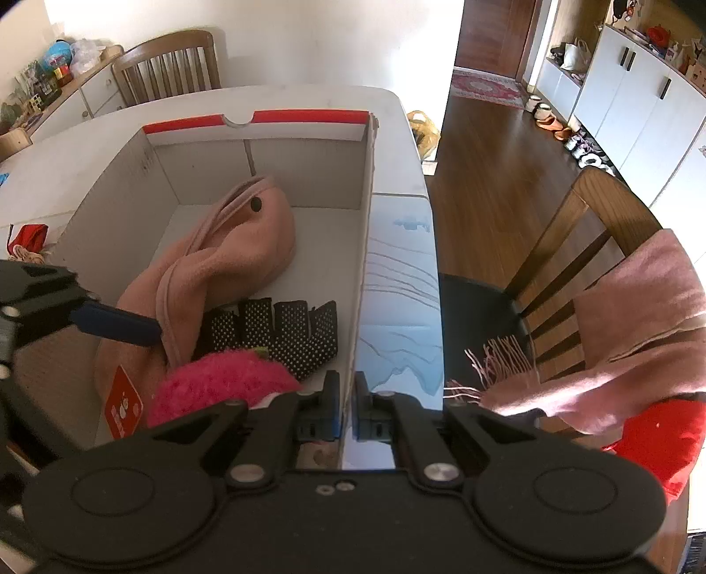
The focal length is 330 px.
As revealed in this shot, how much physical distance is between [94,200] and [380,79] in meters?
1.162

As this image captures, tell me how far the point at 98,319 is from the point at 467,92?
2552 millimetres

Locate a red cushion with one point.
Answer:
(662,441)

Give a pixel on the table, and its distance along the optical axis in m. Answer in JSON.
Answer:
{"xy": [397, 247], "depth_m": 0.292}

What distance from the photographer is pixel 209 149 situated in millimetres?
254

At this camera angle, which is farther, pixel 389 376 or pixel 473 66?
pixel 473 66

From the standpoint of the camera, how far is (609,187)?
1.135 ft

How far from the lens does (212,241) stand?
246 mm

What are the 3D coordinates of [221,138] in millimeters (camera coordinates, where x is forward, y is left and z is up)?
(244, 107, 142)

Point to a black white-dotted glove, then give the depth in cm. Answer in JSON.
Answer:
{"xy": [300, 335], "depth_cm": 23.5}

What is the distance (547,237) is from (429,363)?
0.424m

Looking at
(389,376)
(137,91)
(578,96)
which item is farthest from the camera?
(578,96)

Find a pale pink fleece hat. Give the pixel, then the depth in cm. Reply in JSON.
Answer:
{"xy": [247, 247], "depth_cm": 23.0}

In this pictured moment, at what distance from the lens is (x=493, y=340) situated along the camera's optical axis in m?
0.564

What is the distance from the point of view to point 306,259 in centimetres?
28.1

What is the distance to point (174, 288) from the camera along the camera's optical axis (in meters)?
0.203

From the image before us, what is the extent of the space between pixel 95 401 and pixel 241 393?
0.558 ft

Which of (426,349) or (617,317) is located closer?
(426,349)

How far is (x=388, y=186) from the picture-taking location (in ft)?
1.093

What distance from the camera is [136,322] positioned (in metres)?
0.165

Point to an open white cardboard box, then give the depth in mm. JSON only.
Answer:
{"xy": [264, 159], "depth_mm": 264}

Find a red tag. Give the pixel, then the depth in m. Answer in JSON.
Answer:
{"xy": [123, 408], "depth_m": 0.168}

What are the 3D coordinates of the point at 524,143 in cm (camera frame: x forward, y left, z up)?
(164.4, -109.1, 98.2)
